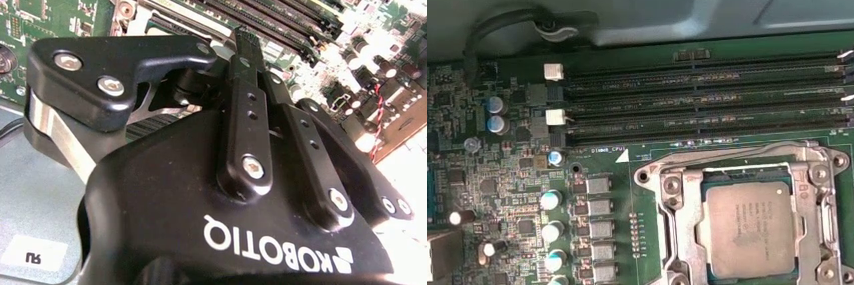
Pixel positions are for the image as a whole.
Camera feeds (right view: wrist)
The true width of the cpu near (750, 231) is 0.043 m.
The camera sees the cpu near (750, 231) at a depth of 0.180 m.
